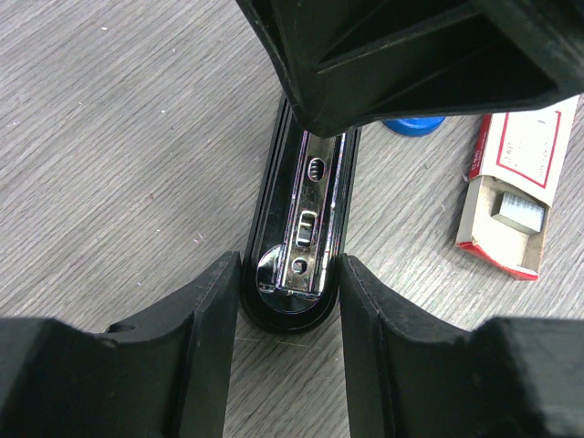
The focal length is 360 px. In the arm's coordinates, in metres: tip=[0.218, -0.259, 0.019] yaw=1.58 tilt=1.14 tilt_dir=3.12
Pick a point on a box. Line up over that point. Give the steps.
Box: at (517, 160)
Where the gripper would land: (286, 261)
Error right in the picture ≈ 0.101 m
Error up in the picture ≈ 0.045 m
Picture right, in the arm's axes = (cos(yaw), sin(yaw)) = (cos(1.58), sin(1.58)) = (-0.009, 1.000)
Picture up, in the arm's axes = (-sin(yaw), cos(yaw)) = (-1.000, -0.009)
Move = error right * picture right + error up * picture up = 0.101 * (-0.009, 1.000) + 0.045 * (-1.000, -0.009) = (-0.046, 0.101) m
New position = tip + move = (0.218, -0.259) + (-0.046, 0.101) = (0.172, -0.158) m
Distance to move = sqrt((-0.046)^2 + 0.101^2) = 0.111 m
Already lined up (within 0.02 m)? 0.111 >= 0.02, so no
